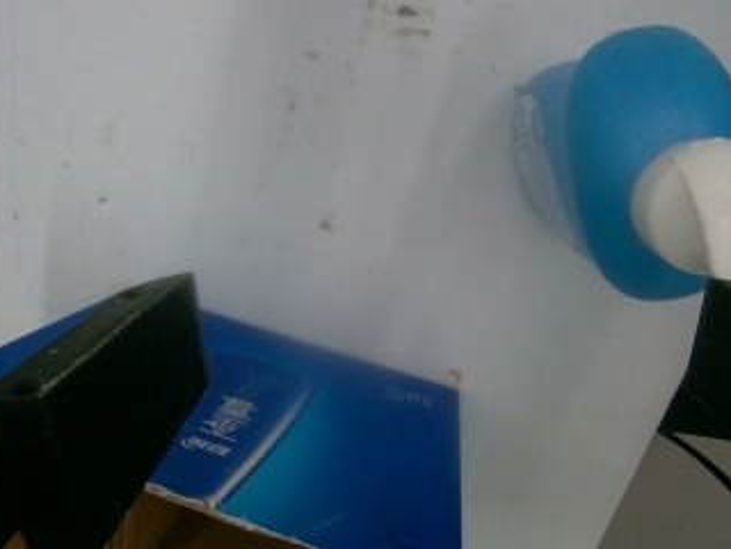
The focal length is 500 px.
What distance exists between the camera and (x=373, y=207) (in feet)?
1.044

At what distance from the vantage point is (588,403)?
33.3 cm

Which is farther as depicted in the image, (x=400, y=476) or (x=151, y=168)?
(x=151, y=168)

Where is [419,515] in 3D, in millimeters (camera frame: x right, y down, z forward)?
(25, 111, 227)

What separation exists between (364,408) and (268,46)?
0.224 meters

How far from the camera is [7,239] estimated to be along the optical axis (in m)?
0.370

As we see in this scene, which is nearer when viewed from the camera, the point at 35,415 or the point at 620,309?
the point at 35,415

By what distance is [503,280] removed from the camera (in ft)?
1.042

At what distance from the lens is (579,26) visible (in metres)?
0.270

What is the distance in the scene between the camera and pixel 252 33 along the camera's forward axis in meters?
0.301

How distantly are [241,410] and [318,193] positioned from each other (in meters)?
0.141

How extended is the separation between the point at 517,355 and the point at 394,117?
176 mm

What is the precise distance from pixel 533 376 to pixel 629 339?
67 millimetres

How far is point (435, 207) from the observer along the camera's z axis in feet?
1.023

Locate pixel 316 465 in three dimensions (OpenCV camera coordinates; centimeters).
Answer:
(-2.3, 9.2, 24.2)

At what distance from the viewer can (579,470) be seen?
1.144ft

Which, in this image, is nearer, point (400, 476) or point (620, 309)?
point (400, 476)

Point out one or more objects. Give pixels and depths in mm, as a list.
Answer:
- bottle (645, 172): 124 mm
